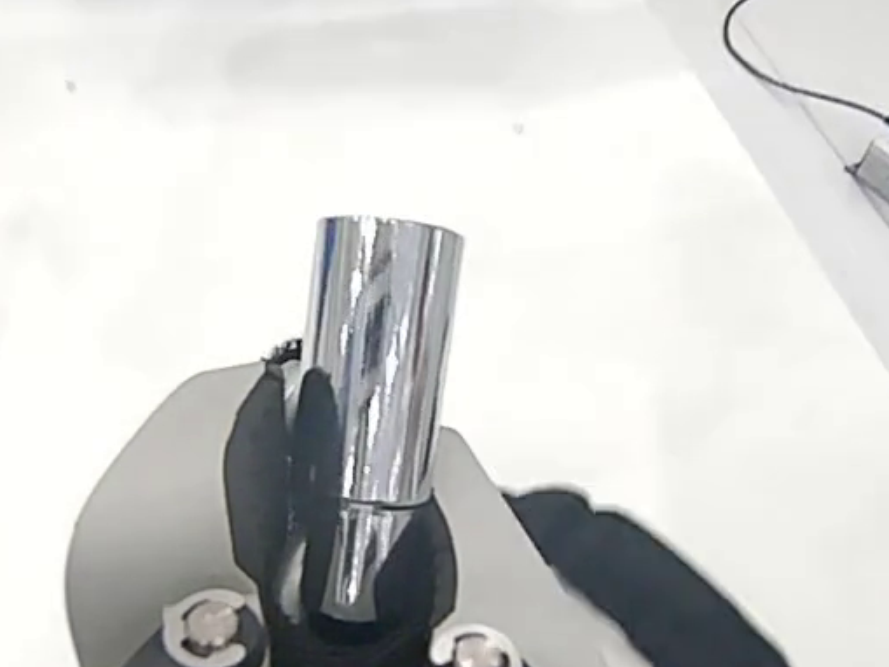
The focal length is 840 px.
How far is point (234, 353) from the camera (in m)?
0.348
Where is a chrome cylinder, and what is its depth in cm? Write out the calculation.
Position in the image: (379, 306)
Edge pixels: (341, 616), (392, 221)
Span in the image = √((392 - 341)² + (616 - 221)²) = 398 px
Actual span ≈ 5.1 cm
Distance = focal length × actual span / span in the image = 840 × 5.1 / 398 = 10.8 cm
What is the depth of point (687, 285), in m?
0.370
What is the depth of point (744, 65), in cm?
163.5
